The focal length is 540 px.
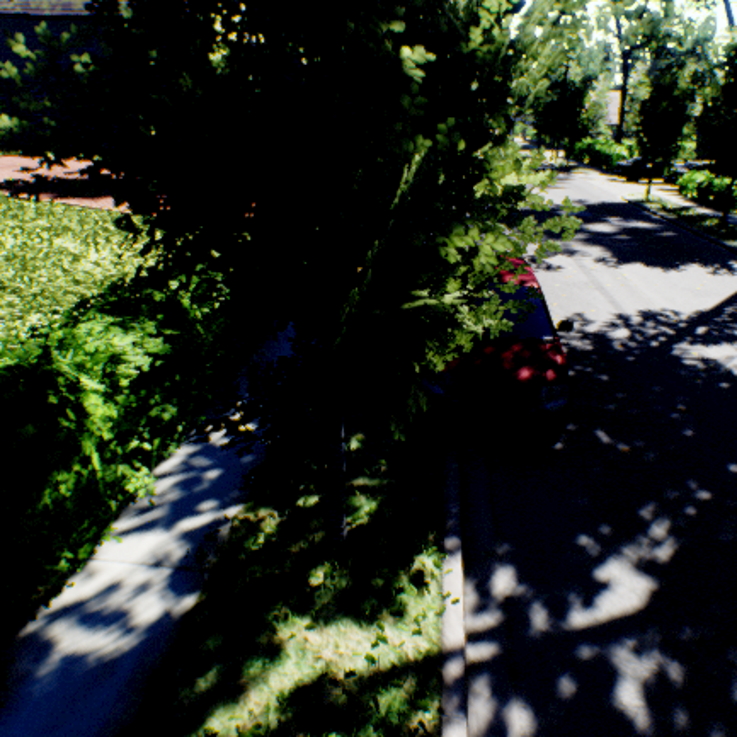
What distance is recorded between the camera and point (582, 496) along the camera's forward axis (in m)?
5.86

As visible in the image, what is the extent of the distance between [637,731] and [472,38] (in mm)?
4404

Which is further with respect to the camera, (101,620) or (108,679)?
(101,620)

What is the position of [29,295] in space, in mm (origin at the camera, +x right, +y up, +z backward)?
(-5913, 1351, -9795)

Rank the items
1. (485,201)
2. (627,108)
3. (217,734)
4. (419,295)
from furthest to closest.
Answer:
(627,108) → (217,734) → (419,295) → (485,201)

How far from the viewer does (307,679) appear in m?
4.01

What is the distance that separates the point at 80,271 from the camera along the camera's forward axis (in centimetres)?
1128

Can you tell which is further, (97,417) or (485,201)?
(97,417)

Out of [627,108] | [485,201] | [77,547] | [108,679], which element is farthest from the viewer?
[627,108]

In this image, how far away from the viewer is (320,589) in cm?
468

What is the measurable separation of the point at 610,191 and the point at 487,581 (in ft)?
96.9

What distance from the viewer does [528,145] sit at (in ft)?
243

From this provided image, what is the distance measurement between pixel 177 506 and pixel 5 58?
37503mm

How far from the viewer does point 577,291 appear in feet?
40.2

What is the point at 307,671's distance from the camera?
13.3ft

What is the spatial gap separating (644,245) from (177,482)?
16.1 metres

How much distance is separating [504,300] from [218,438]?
13.2ft

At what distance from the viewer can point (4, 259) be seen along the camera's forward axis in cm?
1119

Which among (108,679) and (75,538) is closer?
(108,679)

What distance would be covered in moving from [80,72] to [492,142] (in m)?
2.83

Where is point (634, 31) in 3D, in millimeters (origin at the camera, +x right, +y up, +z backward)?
(1404, 1782, -2616)

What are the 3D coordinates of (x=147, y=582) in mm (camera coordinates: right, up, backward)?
(-1782, -1701, -4773)

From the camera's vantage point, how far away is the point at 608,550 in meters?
5.18
